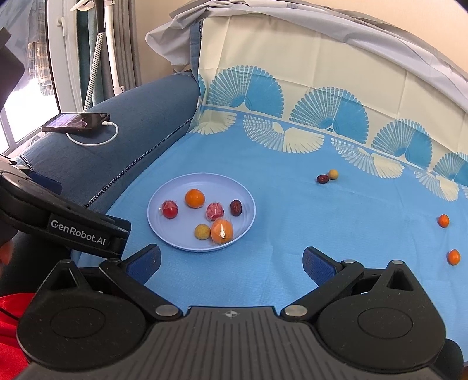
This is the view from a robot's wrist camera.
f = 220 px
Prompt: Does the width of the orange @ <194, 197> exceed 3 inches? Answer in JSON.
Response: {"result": false}

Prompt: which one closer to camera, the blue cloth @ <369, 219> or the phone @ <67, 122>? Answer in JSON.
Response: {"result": "phone"}

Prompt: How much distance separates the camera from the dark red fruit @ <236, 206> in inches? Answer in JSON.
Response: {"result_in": 16.3}

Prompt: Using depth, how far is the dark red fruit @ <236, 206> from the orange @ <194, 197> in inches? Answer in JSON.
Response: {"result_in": 3.3}

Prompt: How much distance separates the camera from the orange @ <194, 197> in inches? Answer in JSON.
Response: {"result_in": 16.3}

